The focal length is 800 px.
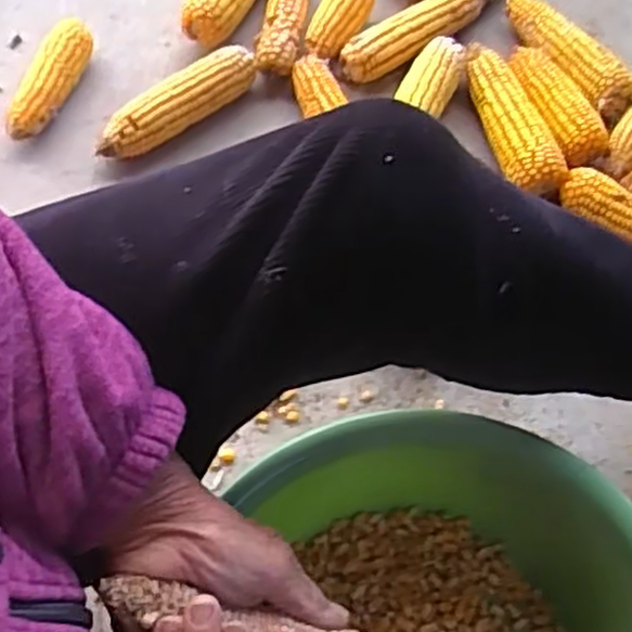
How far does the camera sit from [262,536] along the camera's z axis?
15.37 inches

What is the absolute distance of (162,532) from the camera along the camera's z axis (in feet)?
1.241

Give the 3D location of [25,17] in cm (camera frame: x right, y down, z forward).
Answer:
(-30.0, -30.8, 83.9)

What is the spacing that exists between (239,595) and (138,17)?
65.3 cm

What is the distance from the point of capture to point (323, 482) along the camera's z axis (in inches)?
22.15

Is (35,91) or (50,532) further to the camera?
(35,91)

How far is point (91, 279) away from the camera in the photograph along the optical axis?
1.246 feet

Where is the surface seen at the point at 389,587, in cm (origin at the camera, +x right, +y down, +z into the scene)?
(5.5, 20.3, 60.0)

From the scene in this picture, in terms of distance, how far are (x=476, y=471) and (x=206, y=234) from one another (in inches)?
11.50

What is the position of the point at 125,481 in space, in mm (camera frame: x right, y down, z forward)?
(-84, 74, 357)

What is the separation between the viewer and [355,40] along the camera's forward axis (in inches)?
31.23

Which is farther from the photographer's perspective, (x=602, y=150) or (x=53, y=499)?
(x=602, y=150)

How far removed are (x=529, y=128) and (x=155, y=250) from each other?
467 millimetres

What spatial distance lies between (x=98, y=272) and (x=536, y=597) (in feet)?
1.381

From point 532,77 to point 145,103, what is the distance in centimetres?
36.9

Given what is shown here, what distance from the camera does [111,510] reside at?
0.356 m

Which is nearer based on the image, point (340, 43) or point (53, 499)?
point (53, 499)

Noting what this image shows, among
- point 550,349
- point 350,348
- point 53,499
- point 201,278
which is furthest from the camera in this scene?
point 550,349

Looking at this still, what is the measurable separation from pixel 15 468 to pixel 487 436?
0.313 meters

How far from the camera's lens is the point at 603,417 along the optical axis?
67.5 centimetres

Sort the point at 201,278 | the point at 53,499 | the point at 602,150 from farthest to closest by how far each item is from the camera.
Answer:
1. the point at 602,150
2. the point at 201,278
3. the point at 53,499

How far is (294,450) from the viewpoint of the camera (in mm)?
531

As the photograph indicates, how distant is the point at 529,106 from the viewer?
2.435 feet
